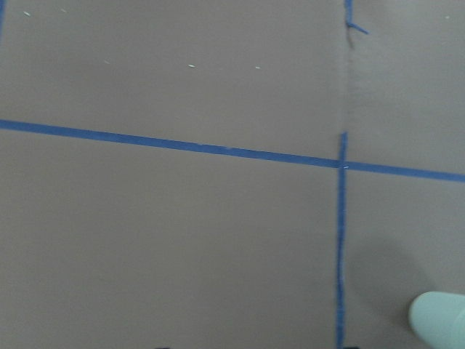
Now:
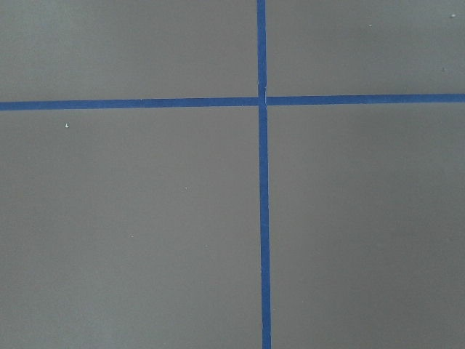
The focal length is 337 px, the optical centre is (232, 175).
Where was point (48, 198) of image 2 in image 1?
out of view
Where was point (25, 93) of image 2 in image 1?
out of view
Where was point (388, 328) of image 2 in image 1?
out of view
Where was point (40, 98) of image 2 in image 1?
out of view
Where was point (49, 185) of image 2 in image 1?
out of view
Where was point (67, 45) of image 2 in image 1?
out of view
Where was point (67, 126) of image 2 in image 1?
out of view
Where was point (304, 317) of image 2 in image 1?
out of view
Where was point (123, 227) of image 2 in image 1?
out of view
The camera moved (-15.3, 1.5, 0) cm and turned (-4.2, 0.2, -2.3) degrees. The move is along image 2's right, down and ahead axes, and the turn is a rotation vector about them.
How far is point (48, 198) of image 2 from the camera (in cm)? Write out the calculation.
Match in image 1: out of view, so can't triangulate
Estimated depth ≈ 38.9 cm
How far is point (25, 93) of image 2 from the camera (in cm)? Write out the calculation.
Match in image 1: out of view, so can't triangulate
Estimated depth ≈ 39.2 cm
